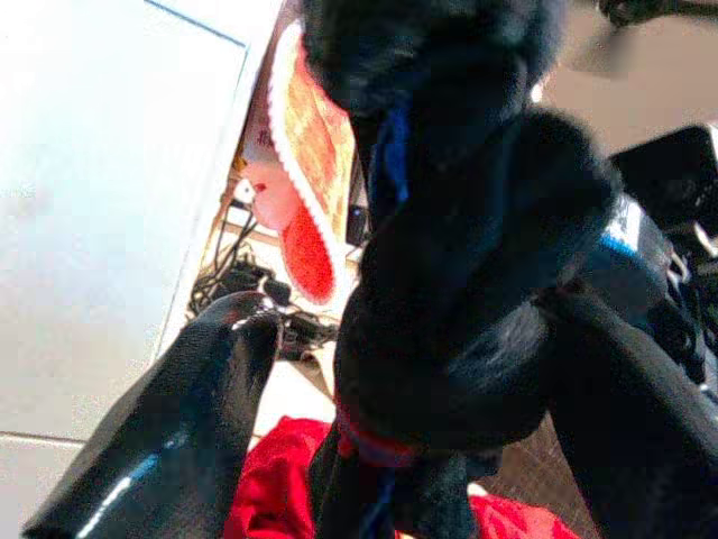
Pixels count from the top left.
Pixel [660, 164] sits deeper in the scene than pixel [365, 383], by 78 millimeters.
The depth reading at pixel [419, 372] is 73 millimeters.
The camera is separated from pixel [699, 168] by 147 millimeters.
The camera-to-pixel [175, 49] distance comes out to 270 millimeters.
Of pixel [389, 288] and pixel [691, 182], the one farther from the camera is pixel [691, 182].
